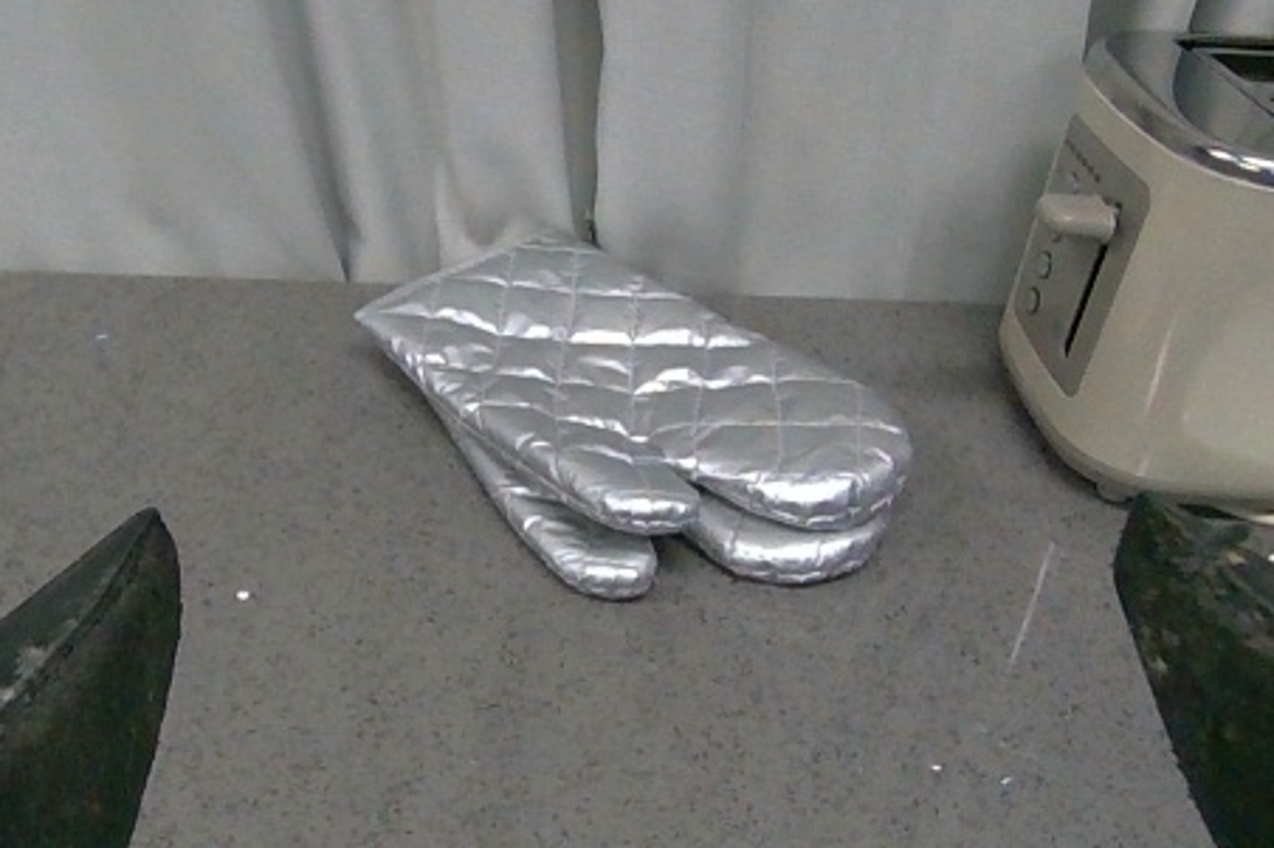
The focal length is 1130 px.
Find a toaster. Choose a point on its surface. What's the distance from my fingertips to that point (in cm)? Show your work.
Where the fingertips would meet: pixel (642, 533), depth ~ 10.2 cm
Toaster: pixel (1216, 328), depth ~ 47.1 cm
Forward = object depth - fingertip depth = 47.1 - 10.2 = 36.9 cm
Right of the fingertips ~ 28.0 cm
Down from the fingertips ~ -1.9 cm
Total distance = sqrt(forward**2 + right**2 + down**2) = sqrt(36.9**2 + 28.0**2 + (-1.9)**2) = 46.4 cm
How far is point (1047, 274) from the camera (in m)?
0.557
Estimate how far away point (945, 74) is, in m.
0.614
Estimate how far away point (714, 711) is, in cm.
43.3
